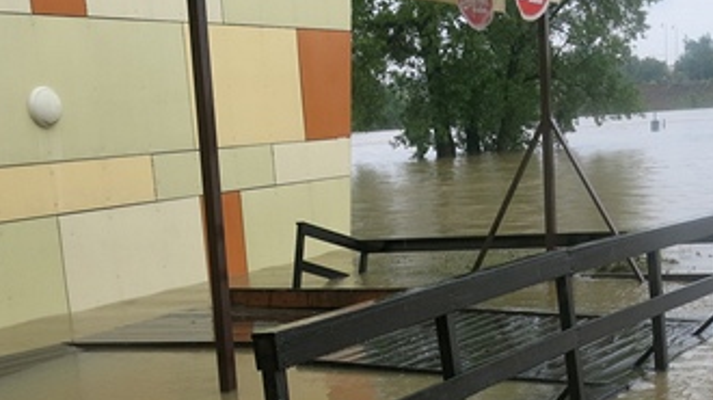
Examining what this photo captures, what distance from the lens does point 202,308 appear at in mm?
7892

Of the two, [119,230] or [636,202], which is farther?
[636,202]

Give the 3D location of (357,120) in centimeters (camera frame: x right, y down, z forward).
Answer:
(7, -298, 3507)

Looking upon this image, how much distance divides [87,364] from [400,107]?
30819 mm

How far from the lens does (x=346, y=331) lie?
3.01 m

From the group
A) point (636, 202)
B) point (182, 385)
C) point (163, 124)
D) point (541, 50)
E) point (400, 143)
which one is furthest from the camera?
point (400, 143)

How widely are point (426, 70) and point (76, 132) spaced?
90.8ft

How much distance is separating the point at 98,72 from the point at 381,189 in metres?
15.7

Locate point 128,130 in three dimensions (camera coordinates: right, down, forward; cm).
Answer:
(-208, -63, 877)

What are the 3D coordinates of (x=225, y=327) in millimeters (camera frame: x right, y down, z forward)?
(-681, 669, 4961)

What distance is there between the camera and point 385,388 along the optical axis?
16.4 ft

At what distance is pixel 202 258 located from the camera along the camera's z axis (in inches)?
370

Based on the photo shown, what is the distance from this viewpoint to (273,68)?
1024 centimetres

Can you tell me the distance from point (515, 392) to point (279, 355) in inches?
93.9

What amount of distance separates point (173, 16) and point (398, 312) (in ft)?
21.9

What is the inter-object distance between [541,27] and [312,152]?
4043mm

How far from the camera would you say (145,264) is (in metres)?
8.86

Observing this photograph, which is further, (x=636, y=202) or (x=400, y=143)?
(x=400, y=143)

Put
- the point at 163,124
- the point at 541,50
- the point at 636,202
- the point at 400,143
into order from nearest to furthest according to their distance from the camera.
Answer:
the point at 541,50 → the point at 163,124 → the point at 636,202 → the point at 400,143

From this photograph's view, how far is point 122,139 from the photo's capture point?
872cm

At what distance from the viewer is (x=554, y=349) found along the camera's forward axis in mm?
4061

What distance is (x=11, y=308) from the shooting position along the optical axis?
7747 millimetres

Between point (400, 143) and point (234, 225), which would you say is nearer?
point (234, 225)
